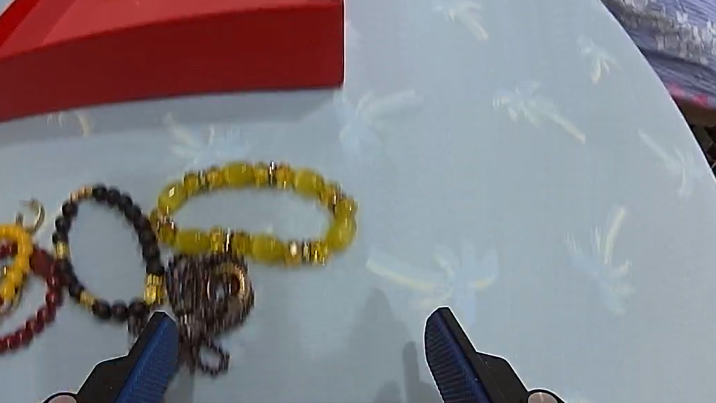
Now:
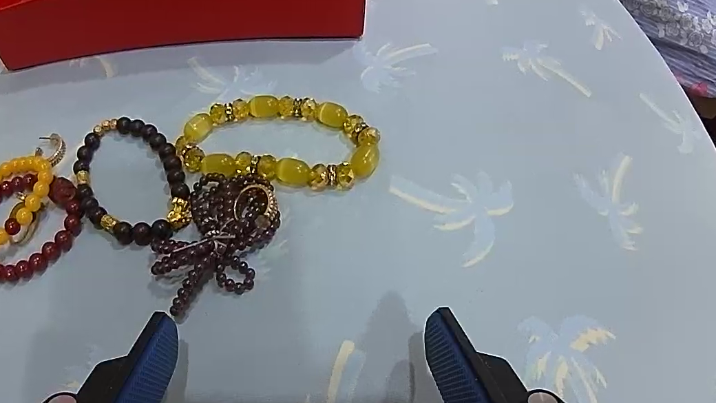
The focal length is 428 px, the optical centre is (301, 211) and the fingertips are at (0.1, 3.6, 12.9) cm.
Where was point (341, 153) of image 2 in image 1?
[317, 225]
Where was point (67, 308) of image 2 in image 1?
[53, 379]
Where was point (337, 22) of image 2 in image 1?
[316, 72]
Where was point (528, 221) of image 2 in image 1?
[514, 292]
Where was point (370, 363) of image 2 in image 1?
out of view
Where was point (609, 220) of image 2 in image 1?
[600, 284]
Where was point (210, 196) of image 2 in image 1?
[184, 276]
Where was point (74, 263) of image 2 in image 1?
[57, 336]
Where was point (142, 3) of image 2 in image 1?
[114, 61]
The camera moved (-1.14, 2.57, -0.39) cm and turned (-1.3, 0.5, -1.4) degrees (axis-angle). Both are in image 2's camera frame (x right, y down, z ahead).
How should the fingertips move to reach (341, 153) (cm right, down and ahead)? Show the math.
Match in image 1: (317, 225)
Lens distortion: small
With the camera's turn undone = (317, 225) rotated by (1.3, -0.5, 1.4) degrees = (313, 216)
Disparity in y = 216 − 153 = 63 px
Pixels from centre = 216 − 211 = 5 px
Depth = (focal length × move down − pixels from centre × move ahead) / disparity = (428 × 2.57 − 5 × (-0.39)) / 63 = (1099.96 − (-1.95)) / 63 = 1101.91 / 63 = 17.5 cm
Right of the camera = (x − centre x) × depth / focal length = (341 − 301) × 17.5 / 428 = 1.6 cm
Down from the camera = (y − centre y) × depth / focal length = (153 − 211) × 17.5 / 428 = -2.4 cm
Offset = (right, down, depth) − fingertips = (1.6, -2.4, 17.5) − (0.1, 3.6, 12.9) = (1.5, -6.0, 4.6) cm
Between the fingers? no
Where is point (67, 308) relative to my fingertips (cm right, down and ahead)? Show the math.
Match in image 1: (53, 379)
Lens distortion: too large to triangulate
Depth ≈ 14.4 cm
Right of the camera ≈ -9.0 cm
Down from the camera ≈ 3.7 cm
Offset = (right, down, depth) − fingertips = (-9.0, 3.7, 14.4) − (0.1, 3.6, 12.9) = (-9.1, 0.1, 1.5) cm
Between the fingers? no
